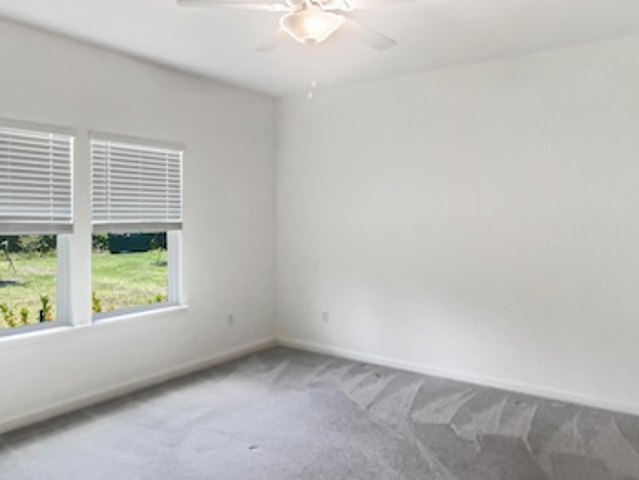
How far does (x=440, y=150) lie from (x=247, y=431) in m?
2.88

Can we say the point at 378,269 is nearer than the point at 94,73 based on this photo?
No

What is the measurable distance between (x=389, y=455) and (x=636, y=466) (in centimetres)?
139

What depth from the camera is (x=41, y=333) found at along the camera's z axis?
3753 mm

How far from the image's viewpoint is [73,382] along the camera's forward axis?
3.92 meters

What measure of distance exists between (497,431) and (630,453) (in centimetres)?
76

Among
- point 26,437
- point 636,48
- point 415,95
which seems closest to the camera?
point 26,437

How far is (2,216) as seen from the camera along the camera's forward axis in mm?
3554

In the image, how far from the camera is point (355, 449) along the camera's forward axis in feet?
10.8

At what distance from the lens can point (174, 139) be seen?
4834 millimetres

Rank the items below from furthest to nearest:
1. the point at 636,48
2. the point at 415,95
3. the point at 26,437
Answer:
the point at 415,95
the point at 636,48
the point at 26,437

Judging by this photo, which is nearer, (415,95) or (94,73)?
(94,73)

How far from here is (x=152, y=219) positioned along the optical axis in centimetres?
464

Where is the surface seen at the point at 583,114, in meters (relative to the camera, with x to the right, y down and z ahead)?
(1.91, -0.89, 4.23)

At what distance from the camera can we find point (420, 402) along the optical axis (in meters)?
4.17

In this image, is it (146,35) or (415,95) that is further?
(415,95)

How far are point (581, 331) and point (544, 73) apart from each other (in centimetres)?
195

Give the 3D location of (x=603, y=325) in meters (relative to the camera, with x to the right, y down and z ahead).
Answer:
(2.07, 0.65, 4.09)

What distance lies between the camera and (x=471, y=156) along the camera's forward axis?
15.6 ft

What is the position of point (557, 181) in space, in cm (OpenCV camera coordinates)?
(179, -42, 434)

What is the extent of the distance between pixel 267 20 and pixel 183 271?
2.24 m

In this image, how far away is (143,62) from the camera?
14.9ft

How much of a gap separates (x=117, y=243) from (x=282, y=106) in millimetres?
2360
